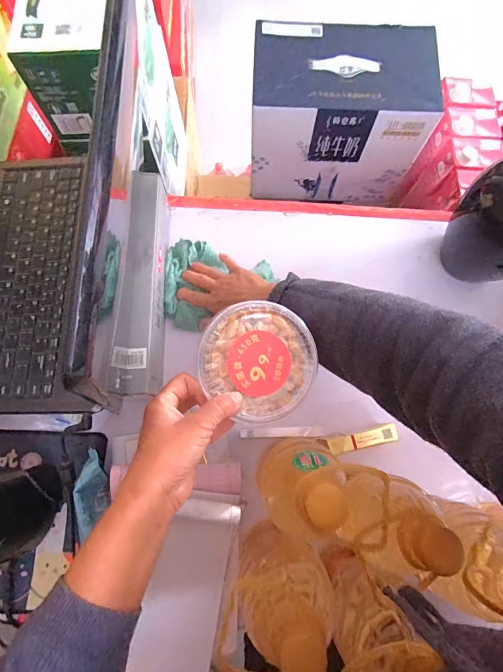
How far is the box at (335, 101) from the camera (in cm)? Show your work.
Edge pixels: (251, 110), (443, 110)
True span ≈ 32.3 cm
Span in the image = 443 − 251 = 192 px
Focal length ≈ 360 px
Distance = focal length × true span ÷ span in the image = 360 × 32.3 ÷ 192 = 60.6 cm
